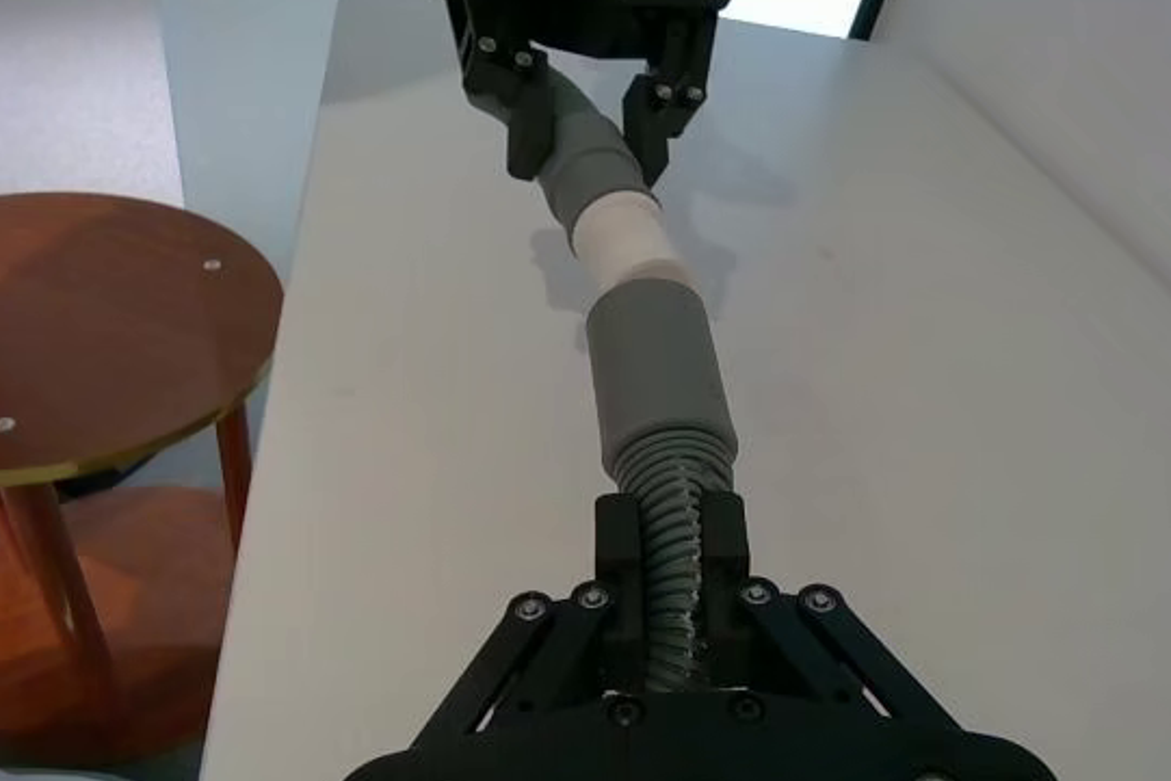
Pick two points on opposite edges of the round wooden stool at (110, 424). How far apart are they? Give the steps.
Physical size ≈ 68.8 cm
Endpoints: (110, 197), (110, 762)
Apparent size = 762 - 197 = 565 px
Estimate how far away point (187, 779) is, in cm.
105.0
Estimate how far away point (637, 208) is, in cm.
23.7
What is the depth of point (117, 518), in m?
1.317
